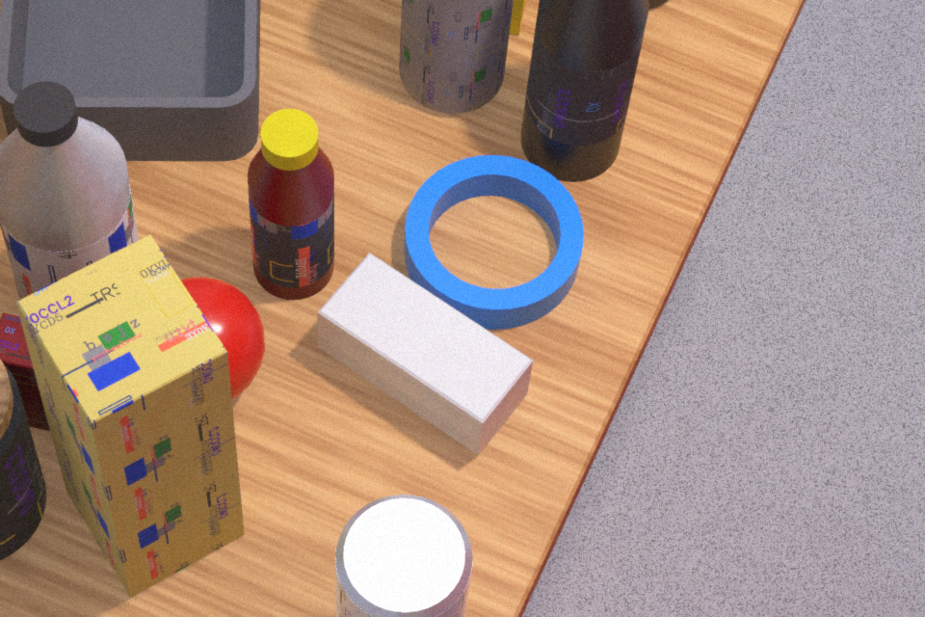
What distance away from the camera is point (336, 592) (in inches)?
42.05

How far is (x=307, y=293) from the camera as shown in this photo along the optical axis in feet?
4.08

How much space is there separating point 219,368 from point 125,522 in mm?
122

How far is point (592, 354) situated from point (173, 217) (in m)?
0.26

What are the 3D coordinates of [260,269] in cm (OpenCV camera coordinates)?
(-11.4, -2.2, 123.2)

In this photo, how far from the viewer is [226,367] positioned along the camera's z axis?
100.0 cm

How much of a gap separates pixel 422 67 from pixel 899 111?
3.821 ft

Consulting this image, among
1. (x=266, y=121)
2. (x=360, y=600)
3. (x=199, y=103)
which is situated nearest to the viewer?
(x=360, y=600)

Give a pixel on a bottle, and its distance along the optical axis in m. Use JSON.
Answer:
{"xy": [61, 190], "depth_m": 1.087}

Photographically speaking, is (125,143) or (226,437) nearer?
(226,437)

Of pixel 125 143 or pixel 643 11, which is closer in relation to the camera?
pixel 643 11

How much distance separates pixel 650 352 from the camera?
2174 mm

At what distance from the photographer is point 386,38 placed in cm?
133.7

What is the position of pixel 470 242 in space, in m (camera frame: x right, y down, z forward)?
(0.005, -0.038, 1.271)

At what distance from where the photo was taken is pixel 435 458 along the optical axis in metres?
1.20

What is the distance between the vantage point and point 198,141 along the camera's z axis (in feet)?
4.16

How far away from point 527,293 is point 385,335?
0.299 ft

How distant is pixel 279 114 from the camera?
1140 millimetres
